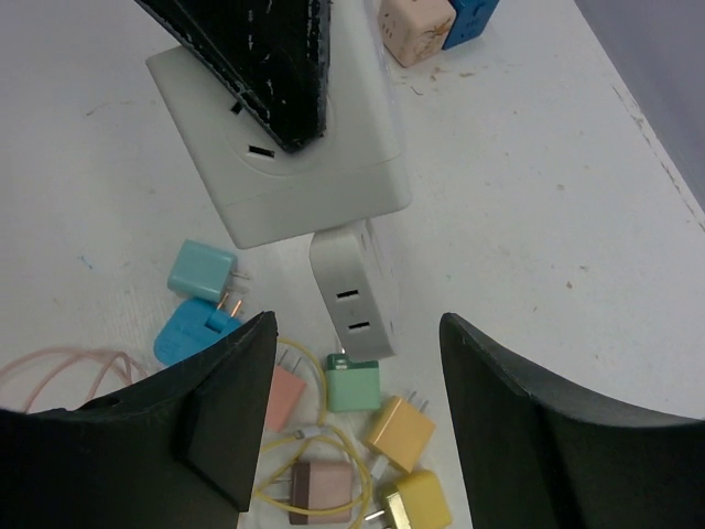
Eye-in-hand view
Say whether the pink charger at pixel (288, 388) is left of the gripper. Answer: yes
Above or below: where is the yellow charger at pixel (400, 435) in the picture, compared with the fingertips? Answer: below
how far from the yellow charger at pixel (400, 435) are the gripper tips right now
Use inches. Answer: 8.3 inches
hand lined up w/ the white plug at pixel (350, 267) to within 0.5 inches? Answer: no
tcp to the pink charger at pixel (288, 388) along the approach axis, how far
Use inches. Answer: 2.3 inches
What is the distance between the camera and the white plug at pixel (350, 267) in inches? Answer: 5.1 inches
